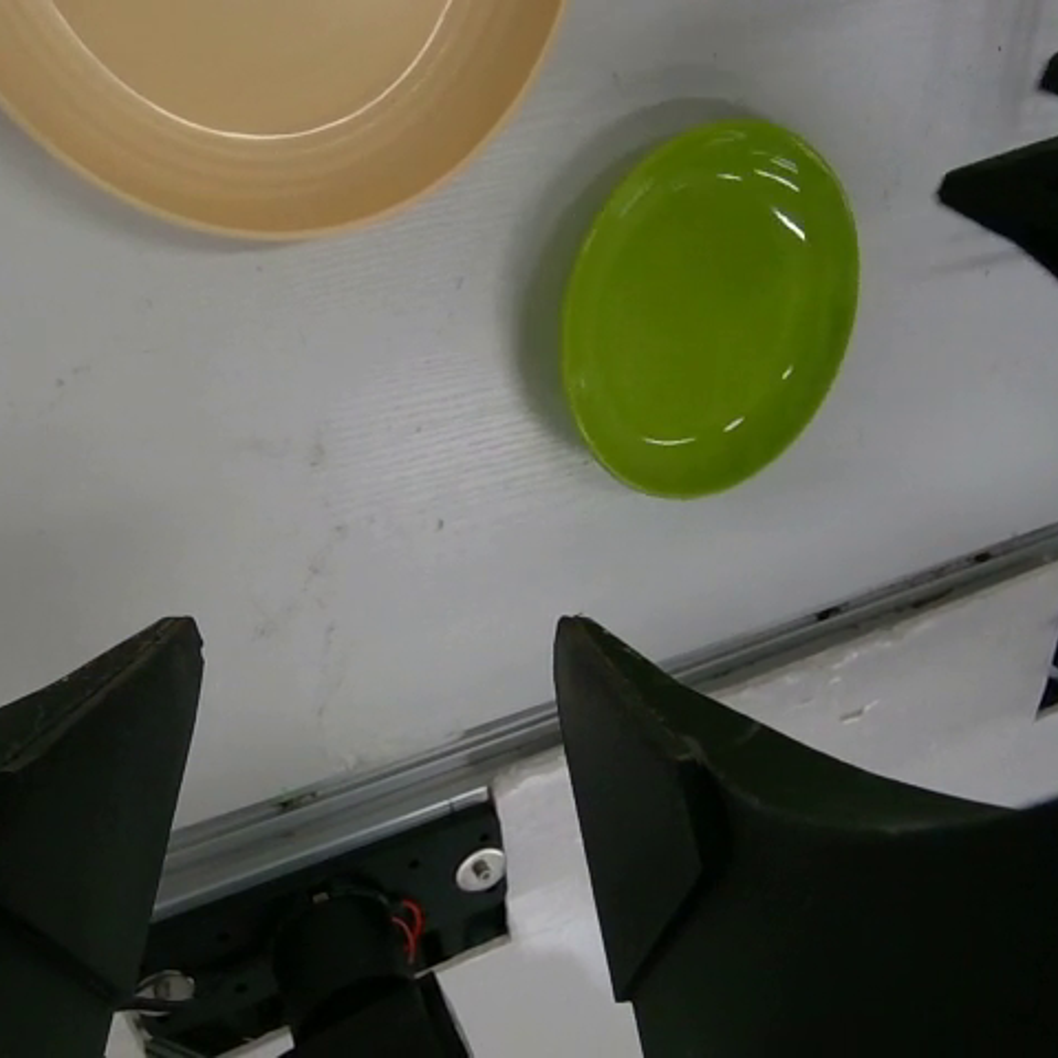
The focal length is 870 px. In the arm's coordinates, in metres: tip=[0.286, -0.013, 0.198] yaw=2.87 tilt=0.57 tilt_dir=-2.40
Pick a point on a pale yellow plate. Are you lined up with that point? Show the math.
Pale yellow plate: at (270, 100)
Where the gripper would land: (221, 390)
Gap right in the image ~ 0.022 m
Gap up in the image ~ 0.094 m
Image right, in the arm's axes = (cos(yaw), sin(yaw)) = (cos(2.87), sin(2.87)) = (-0.963, 0.268)
Image up, in the arm's axes = (-sin(yaw), cos(yaw)) = (-0.268, -0.963)
Move = gap right * image right + gap up * image up = 0.022 * (-0.963, 0.268) + 0.094 * (-0.268, -0.963) = (-0.046, -0.085) m
Target = tip + move = (0.286, -0.013) + (-0.046, -0.085) = (0.240, -0.098) m
Length of the move = sqrt((-0.046)**2 + (-0.085)**2) = 0.097 m
Lined up (within 0.02 m)? 0.097 >= 0.02, so no
